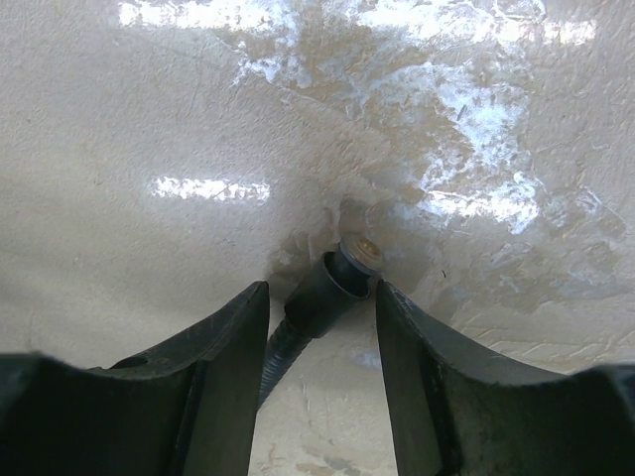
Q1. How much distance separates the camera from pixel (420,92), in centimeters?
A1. 12.2

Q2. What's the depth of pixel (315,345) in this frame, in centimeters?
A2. 16.5

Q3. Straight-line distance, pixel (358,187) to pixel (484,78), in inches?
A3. 2.0

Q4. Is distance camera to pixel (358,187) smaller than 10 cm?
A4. no

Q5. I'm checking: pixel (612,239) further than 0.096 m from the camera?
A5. yes

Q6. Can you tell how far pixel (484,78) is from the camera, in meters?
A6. 0.119

